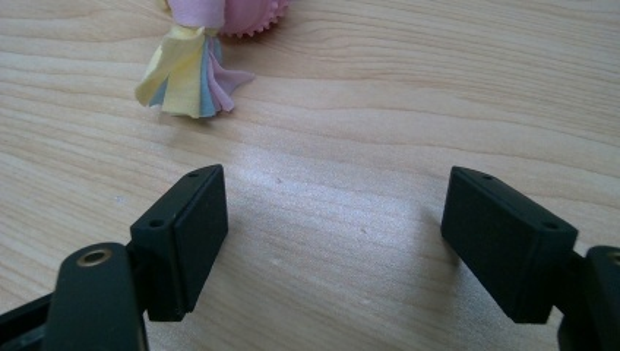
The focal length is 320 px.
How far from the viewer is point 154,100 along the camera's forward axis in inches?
4.48

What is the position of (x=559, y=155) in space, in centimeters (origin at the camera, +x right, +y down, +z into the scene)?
(9.3, -0.7, 11.8)

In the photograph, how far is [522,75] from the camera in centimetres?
13.7

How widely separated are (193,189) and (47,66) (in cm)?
12.1

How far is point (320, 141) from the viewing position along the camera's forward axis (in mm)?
120

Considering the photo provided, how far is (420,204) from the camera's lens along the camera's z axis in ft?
0.355

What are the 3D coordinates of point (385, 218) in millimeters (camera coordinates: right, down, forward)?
(25, 14, 105)

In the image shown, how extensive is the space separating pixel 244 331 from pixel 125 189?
0.210 ft

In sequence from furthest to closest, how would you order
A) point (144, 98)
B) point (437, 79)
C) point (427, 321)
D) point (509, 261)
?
point (437, 79), point (144, 98), point (427, 321), point (509, 261)

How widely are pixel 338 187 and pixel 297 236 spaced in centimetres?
2.2

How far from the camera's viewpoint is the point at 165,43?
10.4 centimetres

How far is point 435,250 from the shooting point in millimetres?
100

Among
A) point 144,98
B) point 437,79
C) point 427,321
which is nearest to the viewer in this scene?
point 427,321

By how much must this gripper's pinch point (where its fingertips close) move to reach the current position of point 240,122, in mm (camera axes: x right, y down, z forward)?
(-36, -27, 12)

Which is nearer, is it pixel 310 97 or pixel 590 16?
pixel 310 97

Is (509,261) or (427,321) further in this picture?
(427,321)

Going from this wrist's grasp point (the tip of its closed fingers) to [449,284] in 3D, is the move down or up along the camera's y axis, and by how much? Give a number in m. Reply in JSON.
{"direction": "down", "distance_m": 0.026}

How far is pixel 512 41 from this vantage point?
147mm

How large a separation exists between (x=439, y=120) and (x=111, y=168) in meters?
0.125

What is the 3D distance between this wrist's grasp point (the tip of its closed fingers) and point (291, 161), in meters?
0.019

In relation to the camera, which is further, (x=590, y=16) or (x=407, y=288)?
(x=590, y=16)

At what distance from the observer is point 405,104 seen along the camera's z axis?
0.423 ft

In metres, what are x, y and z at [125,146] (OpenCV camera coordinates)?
(-0.069, -0.011, 0.119)

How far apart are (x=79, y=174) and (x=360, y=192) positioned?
10.0 cm

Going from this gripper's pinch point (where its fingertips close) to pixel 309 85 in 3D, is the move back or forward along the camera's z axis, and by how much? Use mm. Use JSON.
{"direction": "forward", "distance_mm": 21}

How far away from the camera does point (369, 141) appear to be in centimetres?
12.0

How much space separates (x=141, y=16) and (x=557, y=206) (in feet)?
0.640
